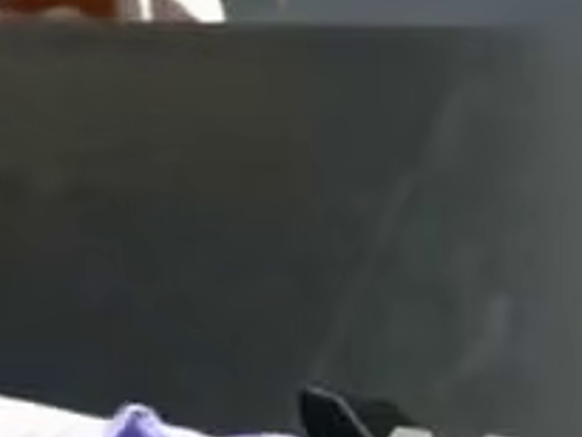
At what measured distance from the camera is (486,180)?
0.427m

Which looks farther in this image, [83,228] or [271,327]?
[83,228]

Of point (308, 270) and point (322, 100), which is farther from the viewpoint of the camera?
point (322, 100)

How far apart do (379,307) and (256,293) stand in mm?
47

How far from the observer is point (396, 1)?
2.651m

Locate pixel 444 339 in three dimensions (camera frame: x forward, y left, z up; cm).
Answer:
(34.8, -5.1, -4.2)

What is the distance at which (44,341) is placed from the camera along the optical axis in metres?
0.361

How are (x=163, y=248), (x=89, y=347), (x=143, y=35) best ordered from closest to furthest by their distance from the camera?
(x=89, y=347), (x=163, y=248), (x=143, y=35)

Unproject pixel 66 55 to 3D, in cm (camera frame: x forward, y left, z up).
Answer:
(59.4, 14.6, 10.7)

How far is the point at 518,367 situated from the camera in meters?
0.334

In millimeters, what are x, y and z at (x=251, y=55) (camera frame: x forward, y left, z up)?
(559, 25, 97)

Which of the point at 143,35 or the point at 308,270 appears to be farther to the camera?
the point at 143,35

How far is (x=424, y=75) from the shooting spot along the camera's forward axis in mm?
513

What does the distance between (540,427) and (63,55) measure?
1.306ft

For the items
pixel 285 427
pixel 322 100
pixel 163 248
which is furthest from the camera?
pixel 322 100

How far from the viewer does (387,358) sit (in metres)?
0.342

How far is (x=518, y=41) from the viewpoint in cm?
53.0

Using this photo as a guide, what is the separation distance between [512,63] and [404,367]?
231mm

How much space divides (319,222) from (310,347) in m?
0.078

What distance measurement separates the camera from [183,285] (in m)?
0.384

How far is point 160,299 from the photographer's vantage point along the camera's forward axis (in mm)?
378

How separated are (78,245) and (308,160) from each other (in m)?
0.117

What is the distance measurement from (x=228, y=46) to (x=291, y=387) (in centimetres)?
29.1
